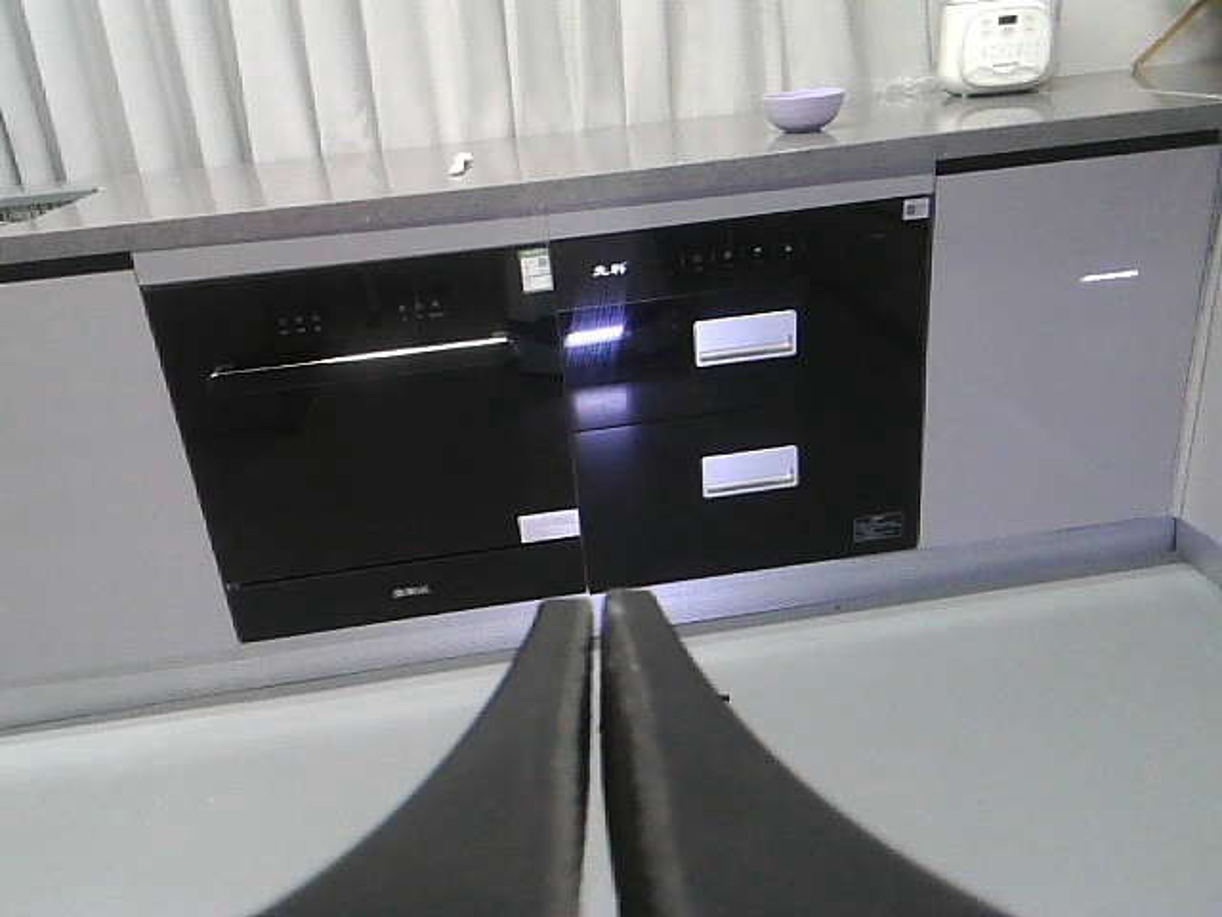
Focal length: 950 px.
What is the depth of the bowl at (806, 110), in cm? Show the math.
Real size: about 11.2 cm
Edge pixels: (766, 110), (839, 110)
Apparent size = 839 - 766 = 73 px
Distance from the camera = focal length * real size / apparent size = 950 * 11.2 / 73 = 145.8 cm
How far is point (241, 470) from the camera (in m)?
1.457
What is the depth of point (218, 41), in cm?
185.1
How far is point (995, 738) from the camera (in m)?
1.371
